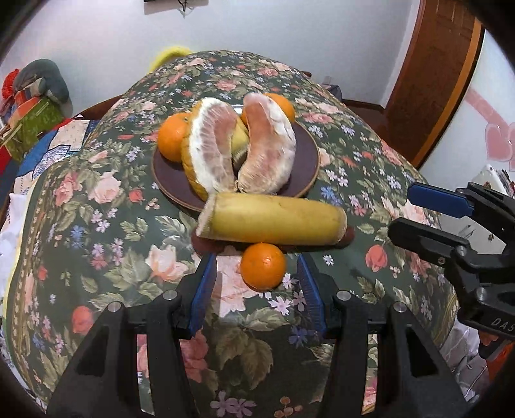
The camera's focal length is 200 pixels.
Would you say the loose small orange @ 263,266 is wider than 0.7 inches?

Yes.

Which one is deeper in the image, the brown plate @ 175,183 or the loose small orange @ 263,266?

The brown plate.

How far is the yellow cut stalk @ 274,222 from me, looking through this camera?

5 inches.

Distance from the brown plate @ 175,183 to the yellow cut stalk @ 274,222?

4 inches.

